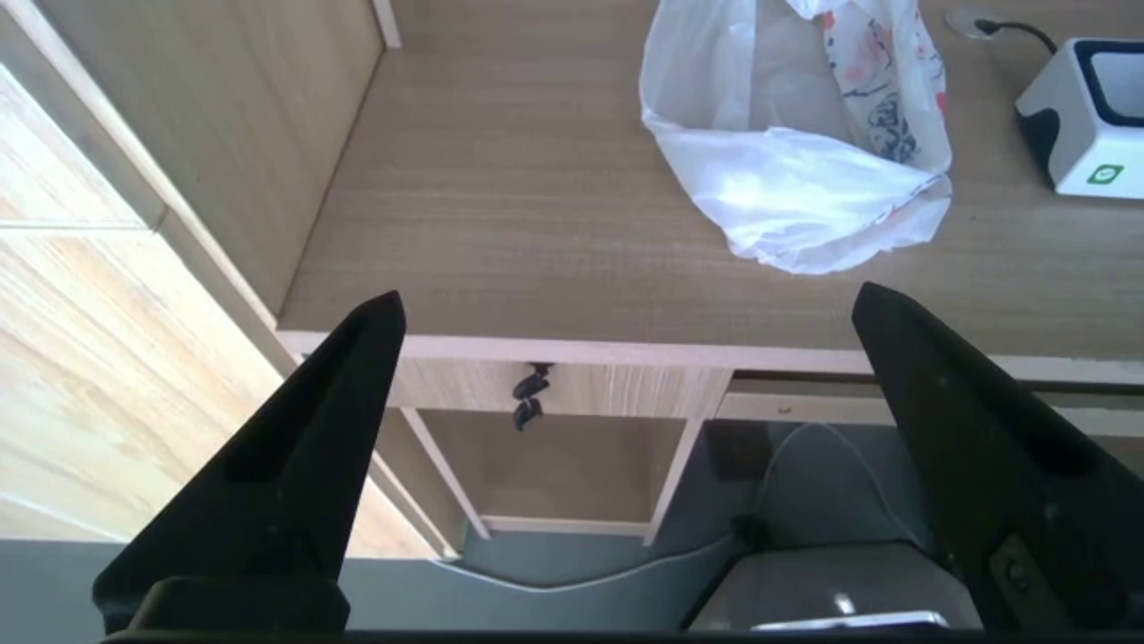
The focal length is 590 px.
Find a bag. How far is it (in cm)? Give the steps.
Position in the image: (787, 161)
Opposite edges: (653, 137), (948, 137)
Size in pixels = 948 - 653 = 295 px
Actual size ≈ 20.2 cm
Distance = focal length × actual size / size in pixels = 590 × 20.2 / 295 = 40.4 cm
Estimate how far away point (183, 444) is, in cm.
53.0
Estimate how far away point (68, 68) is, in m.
0.234
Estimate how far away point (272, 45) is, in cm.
37.3
